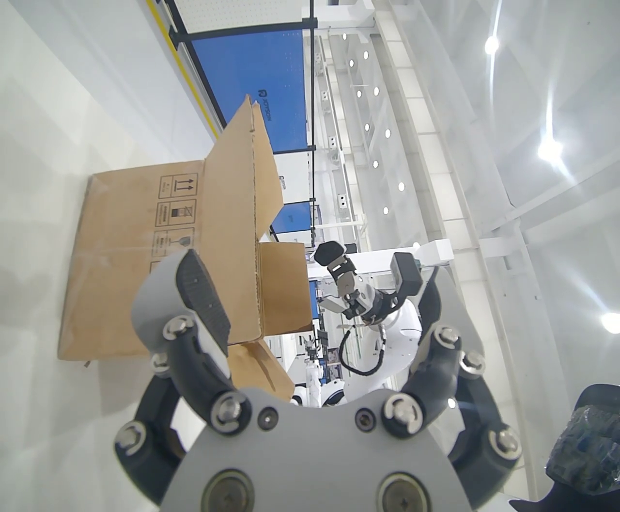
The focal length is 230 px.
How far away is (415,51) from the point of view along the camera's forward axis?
5009 mm

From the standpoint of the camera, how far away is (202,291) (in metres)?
0.101

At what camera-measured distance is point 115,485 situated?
0.269 metres

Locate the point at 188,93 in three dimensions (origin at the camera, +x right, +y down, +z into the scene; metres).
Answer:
(-1.183, -1.500, 2.049)

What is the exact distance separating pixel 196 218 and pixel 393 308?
0.341 m

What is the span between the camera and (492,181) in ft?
12.605

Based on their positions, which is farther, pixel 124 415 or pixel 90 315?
pixel 124 415

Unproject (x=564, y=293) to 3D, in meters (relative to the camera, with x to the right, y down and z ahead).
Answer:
(3.423, 0.516, 2.946)

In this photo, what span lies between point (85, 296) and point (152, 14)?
235.1 cm

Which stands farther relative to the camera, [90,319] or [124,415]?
[124,415]

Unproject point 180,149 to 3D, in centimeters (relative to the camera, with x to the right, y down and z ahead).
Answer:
(-112.3, -88.1, 186.5)

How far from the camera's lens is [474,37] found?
3638mm

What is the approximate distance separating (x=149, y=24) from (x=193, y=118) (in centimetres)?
74.5

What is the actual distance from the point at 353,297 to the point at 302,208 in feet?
14.536

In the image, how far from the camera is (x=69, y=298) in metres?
0.245

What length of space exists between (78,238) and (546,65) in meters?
4.917

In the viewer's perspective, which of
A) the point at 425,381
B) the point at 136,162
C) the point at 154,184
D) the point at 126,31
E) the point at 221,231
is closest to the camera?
the point at 425,381

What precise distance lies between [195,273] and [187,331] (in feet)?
0.098

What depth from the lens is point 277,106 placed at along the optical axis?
2594 millimetres

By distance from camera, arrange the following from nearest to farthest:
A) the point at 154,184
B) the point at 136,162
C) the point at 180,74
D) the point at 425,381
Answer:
1. the point at 425,381
2. the point at 154,184
3. the point at 136,162
4. the point at 180,74

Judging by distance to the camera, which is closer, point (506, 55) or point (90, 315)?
point (90, 315)

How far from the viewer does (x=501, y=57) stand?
3306 mm

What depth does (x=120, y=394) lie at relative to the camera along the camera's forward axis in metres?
0.309
